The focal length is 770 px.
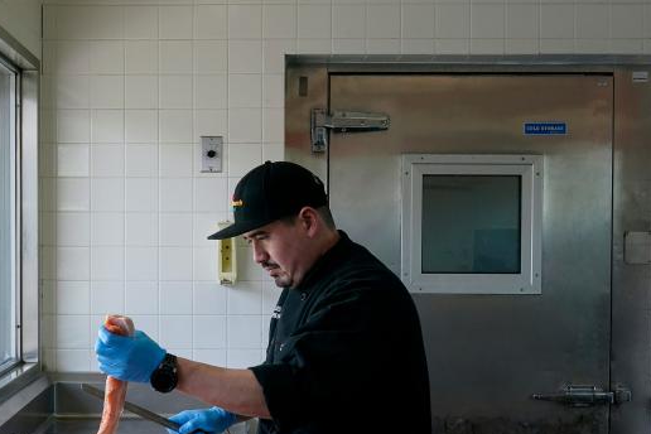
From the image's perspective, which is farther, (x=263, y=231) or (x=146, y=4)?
(x=146, y=4)

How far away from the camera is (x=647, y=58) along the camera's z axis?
3.21 metres

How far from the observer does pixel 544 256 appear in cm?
319

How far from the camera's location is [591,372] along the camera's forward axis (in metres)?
3.17

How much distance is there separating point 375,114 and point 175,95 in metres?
0.81

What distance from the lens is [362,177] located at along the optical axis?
3160mm

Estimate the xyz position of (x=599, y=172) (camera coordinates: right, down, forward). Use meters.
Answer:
(1.11, -0.17, 3.22)

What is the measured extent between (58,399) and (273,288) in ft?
3.17

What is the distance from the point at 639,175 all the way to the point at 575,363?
2.63ft

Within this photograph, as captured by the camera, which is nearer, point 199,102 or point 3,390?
point 3,390

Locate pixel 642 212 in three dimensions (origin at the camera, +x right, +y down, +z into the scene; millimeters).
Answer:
(1279, -11, 3216)

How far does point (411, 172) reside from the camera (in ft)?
10.4

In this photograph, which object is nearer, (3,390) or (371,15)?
(3,390)

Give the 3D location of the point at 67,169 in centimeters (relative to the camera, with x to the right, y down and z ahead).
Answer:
(-104, -19, 305)

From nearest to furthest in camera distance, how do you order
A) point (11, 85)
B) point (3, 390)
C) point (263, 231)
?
point (263, 231) < point (3, 390) < point (11, 85)

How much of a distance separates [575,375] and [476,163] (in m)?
0.96

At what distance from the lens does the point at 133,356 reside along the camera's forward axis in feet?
6.06

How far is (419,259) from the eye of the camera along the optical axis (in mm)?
3158

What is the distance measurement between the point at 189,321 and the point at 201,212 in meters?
0.44

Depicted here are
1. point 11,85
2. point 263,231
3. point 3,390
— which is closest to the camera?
point 263,231

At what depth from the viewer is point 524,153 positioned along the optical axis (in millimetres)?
3211

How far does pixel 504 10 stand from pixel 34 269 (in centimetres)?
212

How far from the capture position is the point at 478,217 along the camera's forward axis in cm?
319
